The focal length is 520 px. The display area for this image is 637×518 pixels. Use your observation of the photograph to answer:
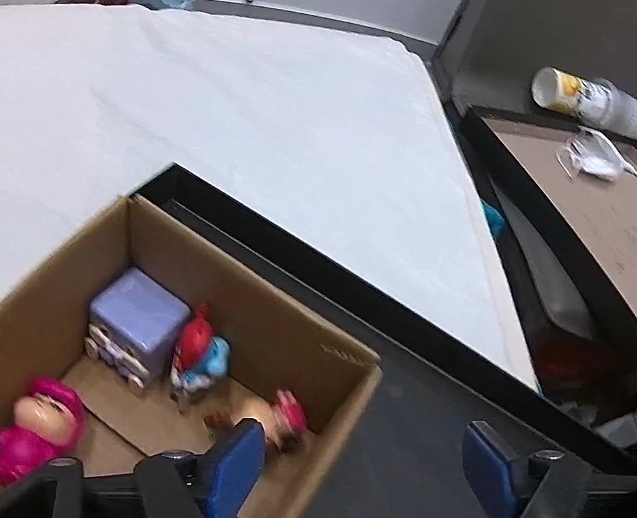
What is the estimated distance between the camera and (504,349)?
0.386 m

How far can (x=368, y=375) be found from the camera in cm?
23.0

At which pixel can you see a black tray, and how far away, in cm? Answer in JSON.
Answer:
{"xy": [416, 347], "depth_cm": 35.4}

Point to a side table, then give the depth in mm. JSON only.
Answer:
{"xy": [612, 235], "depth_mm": 582}

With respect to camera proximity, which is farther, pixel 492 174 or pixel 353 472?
pixel 492 174

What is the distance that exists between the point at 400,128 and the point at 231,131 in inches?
7.19

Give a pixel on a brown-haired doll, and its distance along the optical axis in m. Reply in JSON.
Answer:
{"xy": [280, 420], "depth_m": 0.270}

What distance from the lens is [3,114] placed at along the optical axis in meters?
0.418

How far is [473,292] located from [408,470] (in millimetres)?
171

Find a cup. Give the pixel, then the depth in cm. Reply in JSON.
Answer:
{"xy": [577, 95], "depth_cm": 69.5}

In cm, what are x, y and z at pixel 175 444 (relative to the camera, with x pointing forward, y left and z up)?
(27.4, 8.3, -10.3)

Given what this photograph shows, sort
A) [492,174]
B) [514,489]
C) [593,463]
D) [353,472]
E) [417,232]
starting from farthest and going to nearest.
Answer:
[492,174], [417,232], [593,463], [353,472], [514,489]

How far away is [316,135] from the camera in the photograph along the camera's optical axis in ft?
1.636

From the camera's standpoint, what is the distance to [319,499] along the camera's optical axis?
284 mm

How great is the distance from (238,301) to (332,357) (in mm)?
56

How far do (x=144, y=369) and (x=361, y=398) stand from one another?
12.6cm

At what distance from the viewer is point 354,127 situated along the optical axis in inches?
20.56

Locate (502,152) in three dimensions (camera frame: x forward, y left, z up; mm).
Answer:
(561, -208, 125)

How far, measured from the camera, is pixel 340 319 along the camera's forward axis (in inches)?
14.31

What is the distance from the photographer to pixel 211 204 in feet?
1.248

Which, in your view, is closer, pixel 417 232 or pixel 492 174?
pixel 417 232

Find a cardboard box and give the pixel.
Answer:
(333, 417)
